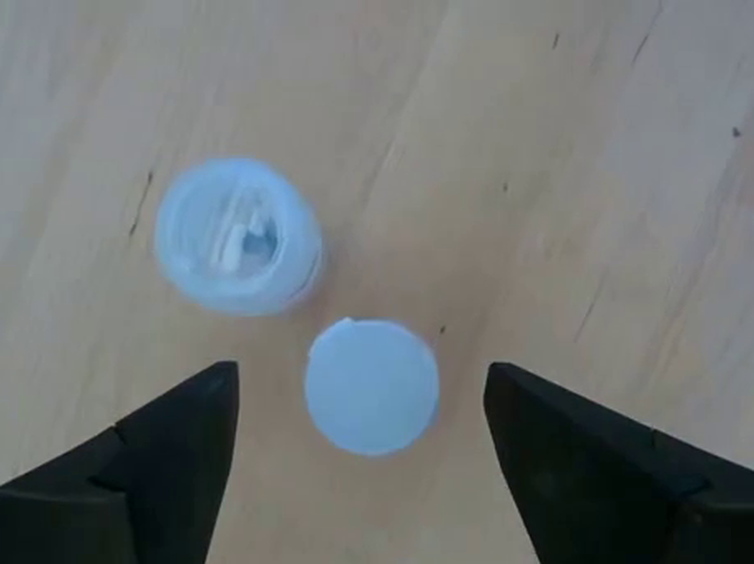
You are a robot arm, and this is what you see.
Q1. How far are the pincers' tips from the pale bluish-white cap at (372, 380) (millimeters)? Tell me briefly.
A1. Around 6 millimeters to the pale bluish-white cap at (372, 380).

